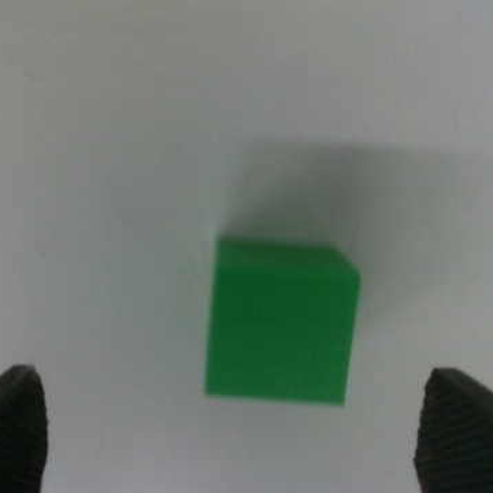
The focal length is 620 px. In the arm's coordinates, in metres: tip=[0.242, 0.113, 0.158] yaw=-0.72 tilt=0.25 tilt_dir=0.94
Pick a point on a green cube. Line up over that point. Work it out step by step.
Green cube: at (282, 321)
Where the gripper would land: (222, 325)
Error right in the image ~ 0.019 m
Error up in the image ~ 0.002 m
Image right, in the arm's axes = (cos(yaw), sin(yaw)) = (cos(-0.72), sin(-0.72)) = (0.752, -0.659)
Image up, in the arm's axes = (-sin(yaw), cos(yaw)) = (0.659, 0.752)
Move = error right * image right + error up * image up = 0.019 * (0.752, -0.659) + 0.002 * (0.659, 0.752) = (0.016, -0.011) m
Target = tip + move = (0.242, 0.113) + (0.016, -0.011) = (0.258, 0.102) m
Length of the move = sqrt(0.016**2 + (-0.011)**2) = 0.019 m
Lined up before the move (within 0.02 m)? 0.019 < 0.02, so yes
